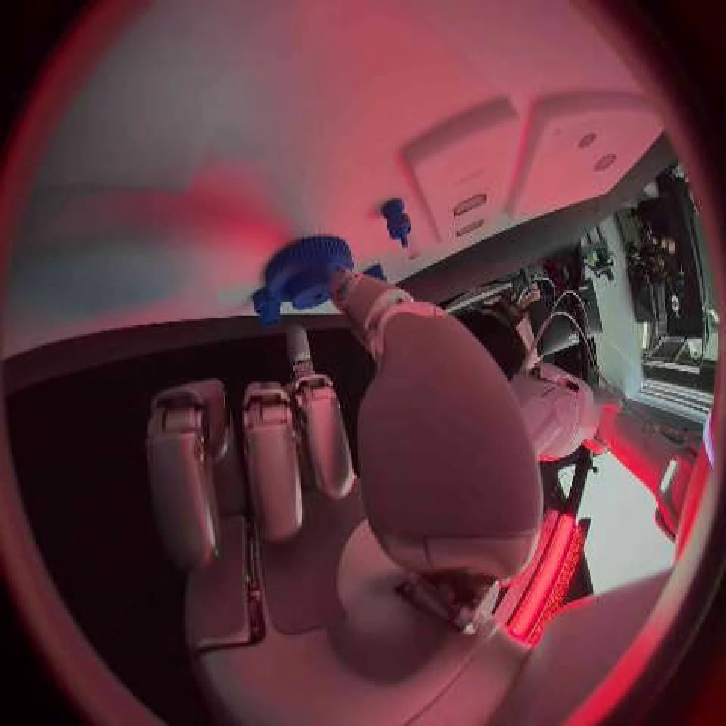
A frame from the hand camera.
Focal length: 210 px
Does the spot at (185, 262) appear closer to the camera than the spot at (365, 209) in this picture? True or false?
Answer:
True.
From where this photo was taken, how far away is the spot at (229, 215)?
Answer:
Relative to the camera, the spot at (229, 215) sits at a depth of 6.7 cm.
I'd like to know how much farther the spot at (448, 201) is than the spot at (363, 141) from where the camera is.
Answer:
The depth of the spot at (448, 201) exceeds that of the spot at (363, 141) by 4.1 cm.
